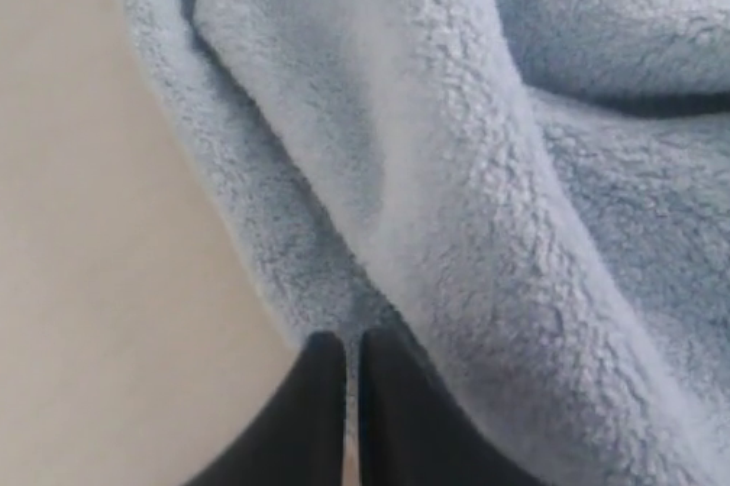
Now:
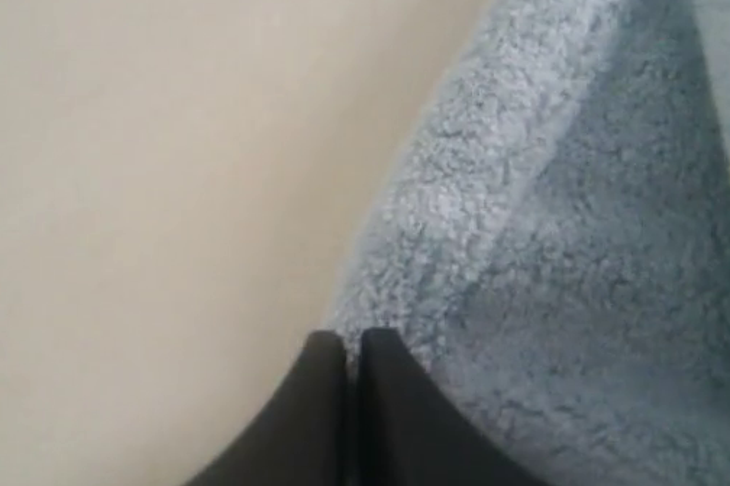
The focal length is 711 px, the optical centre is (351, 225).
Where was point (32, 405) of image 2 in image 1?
out of view
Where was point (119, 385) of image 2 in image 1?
out of view
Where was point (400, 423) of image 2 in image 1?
on the gripper
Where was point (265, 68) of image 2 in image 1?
out of view
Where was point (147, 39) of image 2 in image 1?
out of view
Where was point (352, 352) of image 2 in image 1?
on the gripper
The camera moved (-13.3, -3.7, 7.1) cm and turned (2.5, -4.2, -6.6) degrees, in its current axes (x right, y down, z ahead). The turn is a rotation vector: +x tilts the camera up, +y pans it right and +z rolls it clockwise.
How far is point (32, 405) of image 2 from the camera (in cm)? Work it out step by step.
Same point in image 1: out of view, so can't triangulate
Depth ≈ 15.1 cm
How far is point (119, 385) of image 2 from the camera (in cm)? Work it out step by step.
Same point in image 1: out of view, so can't triangulate
Depth ≈ 14.7 cm
